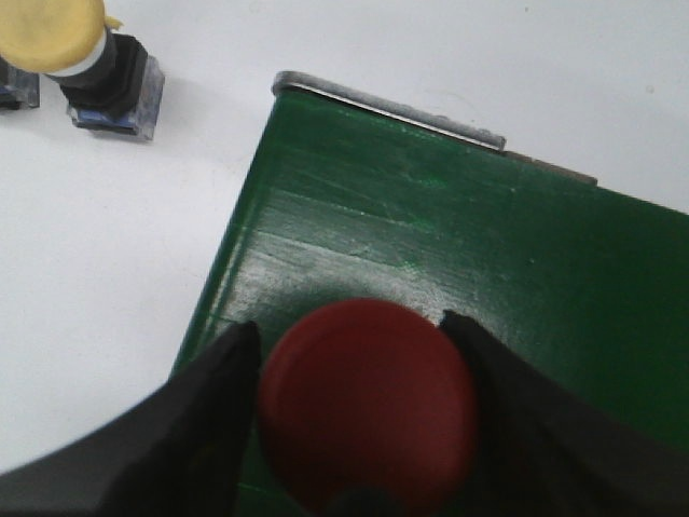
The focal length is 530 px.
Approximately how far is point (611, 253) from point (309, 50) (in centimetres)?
16.3

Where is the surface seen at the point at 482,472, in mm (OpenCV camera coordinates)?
(26, 40, 101)

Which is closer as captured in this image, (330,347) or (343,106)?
(330,347)

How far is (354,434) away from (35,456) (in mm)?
195

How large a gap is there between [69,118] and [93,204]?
0.141ft

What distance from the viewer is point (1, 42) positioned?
170 mm

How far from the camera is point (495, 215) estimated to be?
0.171m

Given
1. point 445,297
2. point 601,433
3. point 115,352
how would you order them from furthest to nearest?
point 115,352, point 445,297, point 601,433

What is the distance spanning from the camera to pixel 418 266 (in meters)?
0.169

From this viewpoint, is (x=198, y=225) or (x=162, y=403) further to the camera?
(x=198, y=225)

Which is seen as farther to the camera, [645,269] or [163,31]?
[163,31]

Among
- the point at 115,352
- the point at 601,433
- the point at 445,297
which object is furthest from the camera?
the point at 115,352

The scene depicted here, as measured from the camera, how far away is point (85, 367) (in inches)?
9.09

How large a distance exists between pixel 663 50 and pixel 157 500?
0.288 m

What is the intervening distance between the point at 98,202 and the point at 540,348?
0.637 ft

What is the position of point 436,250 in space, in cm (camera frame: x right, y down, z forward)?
(2.9, -0.2, 17.0)

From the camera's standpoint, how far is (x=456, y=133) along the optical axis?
0.173m

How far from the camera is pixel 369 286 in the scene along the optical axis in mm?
169

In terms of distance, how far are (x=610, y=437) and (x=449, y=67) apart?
0.211m

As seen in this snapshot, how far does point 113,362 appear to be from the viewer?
0.231 m

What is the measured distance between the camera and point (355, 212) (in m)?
0.171

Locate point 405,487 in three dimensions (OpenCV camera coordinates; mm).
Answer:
(10, 38, 90)

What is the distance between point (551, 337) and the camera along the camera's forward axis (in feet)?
0.549
